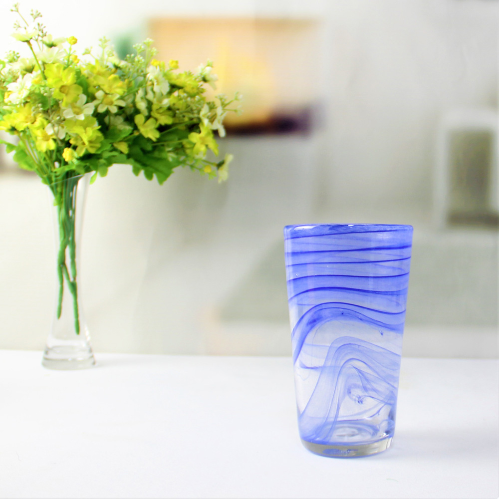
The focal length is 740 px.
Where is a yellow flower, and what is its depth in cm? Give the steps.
Location: (63, 83)
Edge pixels: (51, 64), (75, 101)
Apparent span = √((75 − 51)² + (101 − 64)²) = 44 px
Physical span ≈ 3.9 cm
Depth = focal length × physical span ÷ apparent span = 740 × 3.9 ÷ 44 = 65.6 cm
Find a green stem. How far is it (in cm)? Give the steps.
Location: (67, 242)
Edge pixels: (64, 179), (76, 333)
Apparent span = √((76 − 64)² + (333 − 179)²) = 154 px
Physical span ≈ 15.3 cm
Depth = focal length × physical span ÷ apparent span = 740 × 15.3 ÷ 154 = 73.5 cm
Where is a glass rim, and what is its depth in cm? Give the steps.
Location: (345, 225)
Edge pixels: (284, 227), (411, 225)
Apparent span = √((411 − 284)² + (227 − 225)²) = 127 px
Physical span ≈ 8.4 cm
Depth = focal length × physical span ÷ apparent span = 740 × 8.4 ÷ 127 = 48.9 cm
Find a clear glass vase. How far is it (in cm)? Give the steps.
Location: (67, 283)
Edge pixels: (67, 368), (69, 176)
Apparent span = √((69 − 67)² + (368 − 176)²) = 192 px
Physical span ≈ 19.0 cm
Depth = focal length × physical span ÷ apparent span = 740 × 19.0 ÷ 192 = 73.2 cm
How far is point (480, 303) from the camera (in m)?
0.828
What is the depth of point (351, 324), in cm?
48.6
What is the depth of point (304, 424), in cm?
51.1
